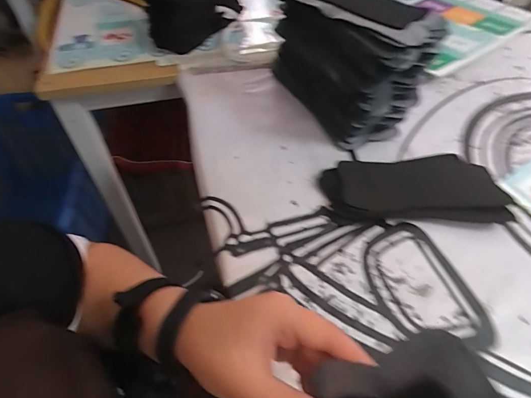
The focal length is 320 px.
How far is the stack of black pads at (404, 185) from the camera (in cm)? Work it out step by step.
Edges: (320, 189), (509, 196)
Actual size ~ 22.3 cm
Size in the image = sqrt((509 - 320)**2 + (196 - 189)**2) = 189 px
Distance from the camera = focal length * actual size / size in the image = 320 * 22.3 / 189 = 37.8 cm
